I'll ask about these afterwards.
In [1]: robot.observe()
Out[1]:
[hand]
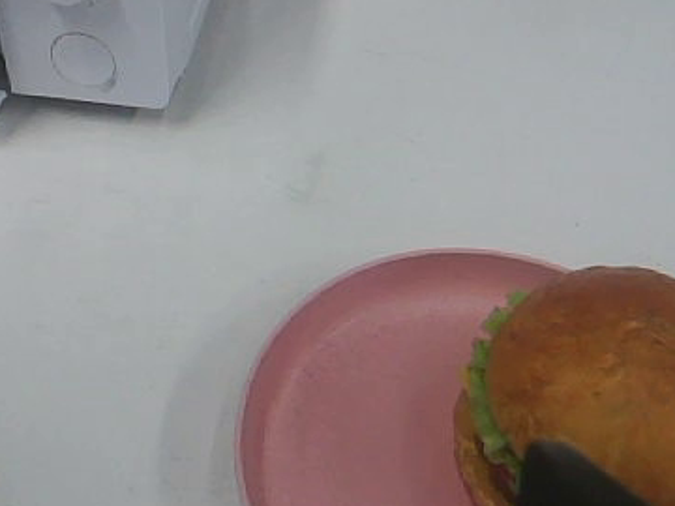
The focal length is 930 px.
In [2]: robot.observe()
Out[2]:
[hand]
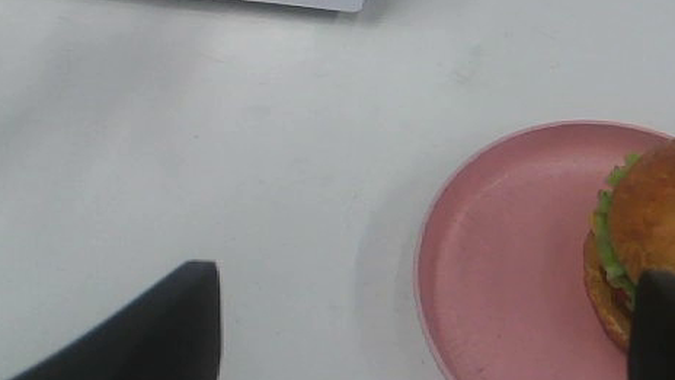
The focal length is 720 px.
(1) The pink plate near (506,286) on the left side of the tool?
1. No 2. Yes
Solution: 1
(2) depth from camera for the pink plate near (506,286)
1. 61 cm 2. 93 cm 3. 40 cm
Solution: 3
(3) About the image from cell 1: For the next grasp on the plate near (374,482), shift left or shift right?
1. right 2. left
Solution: 1
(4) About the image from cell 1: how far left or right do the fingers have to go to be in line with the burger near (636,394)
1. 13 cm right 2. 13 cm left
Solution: 1
